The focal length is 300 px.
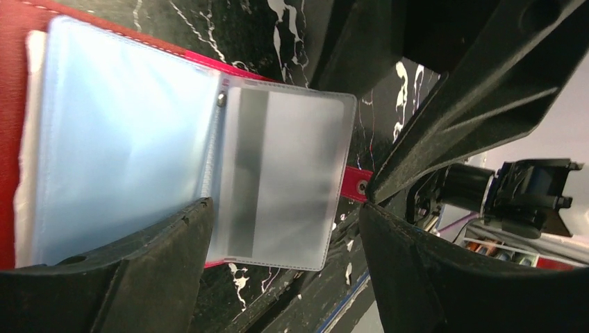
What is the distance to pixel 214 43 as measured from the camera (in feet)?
0.444

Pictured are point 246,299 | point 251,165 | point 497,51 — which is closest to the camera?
point 497,51

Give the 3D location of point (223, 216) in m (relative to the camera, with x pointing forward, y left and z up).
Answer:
(0.151, 0.033, -0.024)

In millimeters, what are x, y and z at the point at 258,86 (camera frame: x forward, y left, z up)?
(137, 14, 38)

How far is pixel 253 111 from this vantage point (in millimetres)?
139

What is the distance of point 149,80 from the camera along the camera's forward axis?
0.112 meters

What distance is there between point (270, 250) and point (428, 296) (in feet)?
0.302

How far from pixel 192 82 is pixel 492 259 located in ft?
0.396

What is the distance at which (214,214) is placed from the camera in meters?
0.152

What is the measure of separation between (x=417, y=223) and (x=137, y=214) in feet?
1.183

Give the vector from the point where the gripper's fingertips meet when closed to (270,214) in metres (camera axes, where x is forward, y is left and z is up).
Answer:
(0.001, 0.007, -0.005)

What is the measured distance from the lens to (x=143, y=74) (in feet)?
0.359

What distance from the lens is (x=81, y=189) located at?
0.340 ft

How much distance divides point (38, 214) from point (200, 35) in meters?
0.091

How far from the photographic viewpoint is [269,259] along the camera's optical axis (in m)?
0.156

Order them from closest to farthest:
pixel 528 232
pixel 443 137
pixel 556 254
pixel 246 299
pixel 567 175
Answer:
pixel 443 137 → pixel 246 299 → pixel 567 175 → pixel 528 232 → pixel 556 254

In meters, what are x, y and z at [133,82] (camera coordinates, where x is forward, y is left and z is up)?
(0.107, 0.056, 0.031)

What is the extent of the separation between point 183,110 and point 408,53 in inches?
4.69

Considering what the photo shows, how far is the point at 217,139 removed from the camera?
0.467 ft

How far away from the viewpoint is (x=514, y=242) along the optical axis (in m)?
0.648

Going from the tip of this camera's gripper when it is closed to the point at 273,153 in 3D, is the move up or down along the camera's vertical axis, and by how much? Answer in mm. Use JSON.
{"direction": "up", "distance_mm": 25}

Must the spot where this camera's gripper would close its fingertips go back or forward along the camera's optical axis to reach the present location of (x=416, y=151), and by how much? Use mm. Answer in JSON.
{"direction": "back", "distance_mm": 36}

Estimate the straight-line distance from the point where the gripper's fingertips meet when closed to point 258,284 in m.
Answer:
0.079

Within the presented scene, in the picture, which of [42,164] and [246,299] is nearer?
[42,164]

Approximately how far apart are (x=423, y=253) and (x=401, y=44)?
0.392ft

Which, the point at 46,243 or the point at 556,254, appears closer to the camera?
the point at 46,243

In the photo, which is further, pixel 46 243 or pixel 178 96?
pixel 178 96
